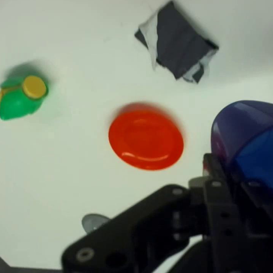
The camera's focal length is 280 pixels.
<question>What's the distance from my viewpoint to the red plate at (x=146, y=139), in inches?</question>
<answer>14in</answer>
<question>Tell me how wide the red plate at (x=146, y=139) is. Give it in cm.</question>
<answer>10cm</answer>
